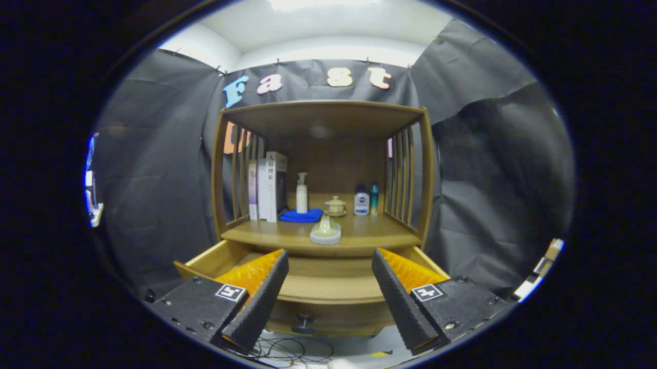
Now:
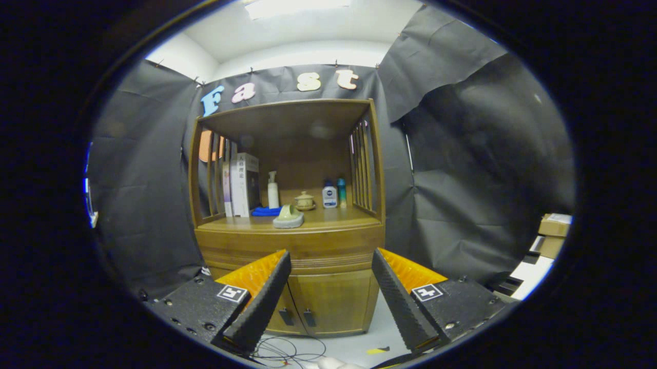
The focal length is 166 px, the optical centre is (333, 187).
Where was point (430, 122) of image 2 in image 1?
[465, 132]
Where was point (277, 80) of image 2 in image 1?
[306, 73]
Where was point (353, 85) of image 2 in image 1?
[386, 84]
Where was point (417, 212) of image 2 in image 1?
[441, 223]
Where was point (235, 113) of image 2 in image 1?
[263, 108]
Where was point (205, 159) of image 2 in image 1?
[226, 151]
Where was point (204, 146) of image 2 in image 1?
[227, 139]
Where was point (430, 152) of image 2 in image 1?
[461, 162]
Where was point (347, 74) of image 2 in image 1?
[379, 72]
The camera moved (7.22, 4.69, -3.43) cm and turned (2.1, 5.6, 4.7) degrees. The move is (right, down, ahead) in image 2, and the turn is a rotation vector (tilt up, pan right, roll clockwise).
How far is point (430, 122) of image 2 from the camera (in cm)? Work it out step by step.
Same point in image 1: (465, 132)
Lens distortion: too large to triangulate
Depth: about 78.3 cm
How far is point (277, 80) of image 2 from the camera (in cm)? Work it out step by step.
Same point in image 1: (306, 73)
Lens distortion: too large to triangulate
Depth: about 108.5 cm
